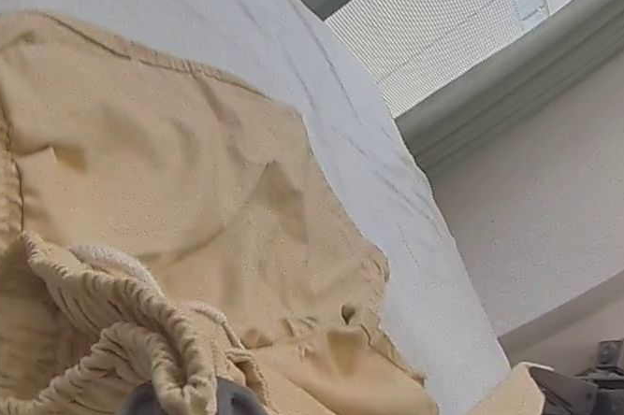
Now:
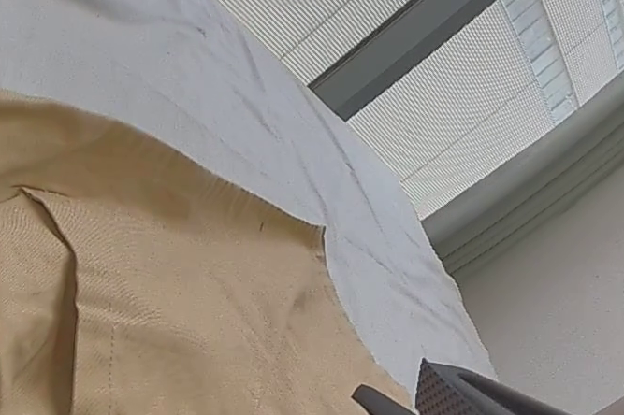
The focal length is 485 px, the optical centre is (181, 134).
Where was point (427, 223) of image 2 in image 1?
[400, 121]
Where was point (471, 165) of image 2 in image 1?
[443, 67]
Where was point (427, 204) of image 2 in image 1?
[399, 102]
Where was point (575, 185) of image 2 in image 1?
[542, 91]
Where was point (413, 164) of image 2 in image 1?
[387, 63]
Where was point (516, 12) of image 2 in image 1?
out of view
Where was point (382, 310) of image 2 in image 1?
[363, 191]
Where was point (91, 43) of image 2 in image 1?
out of view
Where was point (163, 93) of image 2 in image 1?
out of view
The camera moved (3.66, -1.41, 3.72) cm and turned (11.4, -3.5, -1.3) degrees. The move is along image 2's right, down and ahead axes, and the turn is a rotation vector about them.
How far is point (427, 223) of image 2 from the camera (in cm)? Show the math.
In image 1: (400, 121)
Lens distortion: too large to triangulate
Estimated depth ~ 172.7 cm
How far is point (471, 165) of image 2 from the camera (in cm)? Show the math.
In image 1: (443, 67)
Lens distortion: too large to triangulate
Estimated depth ~ 167.0 cm
